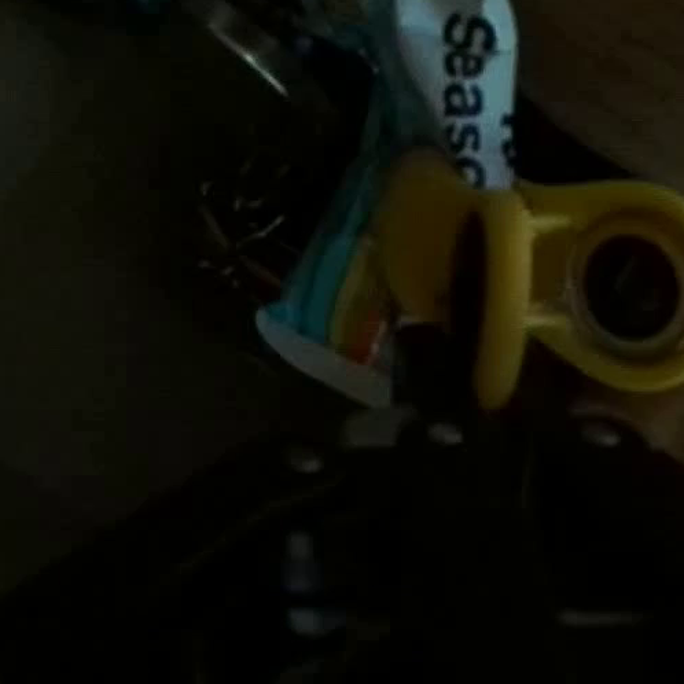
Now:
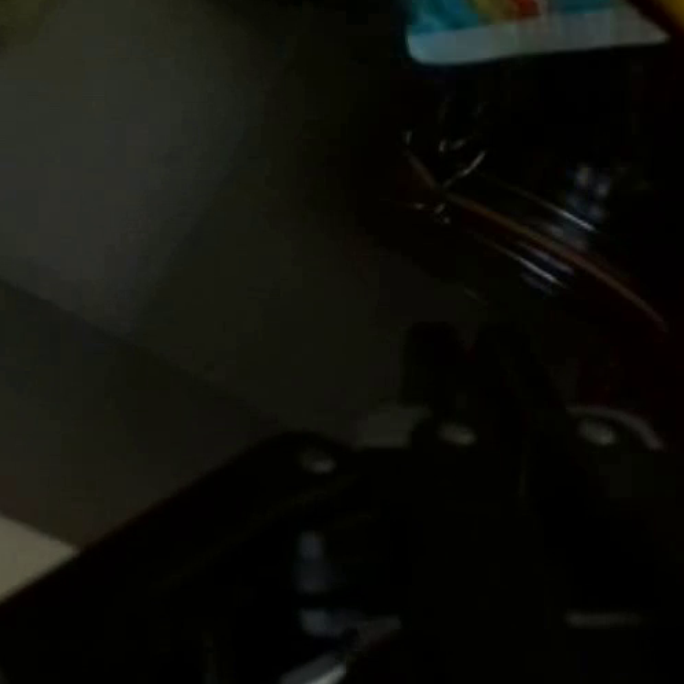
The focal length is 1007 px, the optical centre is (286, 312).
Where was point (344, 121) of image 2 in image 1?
[148, 164]
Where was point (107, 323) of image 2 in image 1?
out of view
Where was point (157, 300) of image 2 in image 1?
out of view
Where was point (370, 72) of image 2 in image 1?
[182, 116]
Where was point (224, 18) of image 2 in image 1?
[28, 33]
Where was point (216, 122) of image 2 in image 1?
[3, 145]
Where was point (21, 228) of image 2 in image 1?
out of view
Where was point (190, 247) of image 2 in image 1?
out of view
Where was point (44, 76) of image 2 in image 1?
out of view
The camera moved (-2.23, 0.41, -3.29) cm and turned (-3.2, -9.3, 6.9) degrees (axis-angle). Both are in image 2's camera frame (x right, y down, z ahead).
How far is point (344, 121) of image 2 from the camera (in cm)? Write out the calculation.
Same point in image 1: (148, 164)
Lens distortion: small
With the camera's turn undone = (148, 164) rotated by (3.2, 9.3, -6.9) degrees = (291, 116)
Disparity in x = 291 − 344 = -53 px
Pixels from centre = 291 − 286 = 5 px
Depth = (focal length × move right − pixels from centre × move ahead) / disparity = (1007 × (-2.23) − 5 × (-3.29)) / (-53) = (-2245.61 − (-16.45)) / (-53) = -2229.16 / (-53) = 42.1 cm
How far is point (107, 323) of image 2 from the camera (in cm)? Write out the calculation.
Same point in image 1: out of view, so can't triangulate
Estimated depth ≈ 40.8 cm
